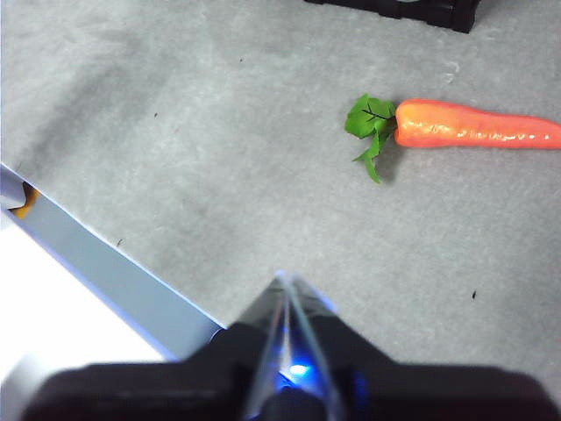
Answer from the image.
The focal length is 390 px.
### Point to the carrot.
(x=473, y=125)

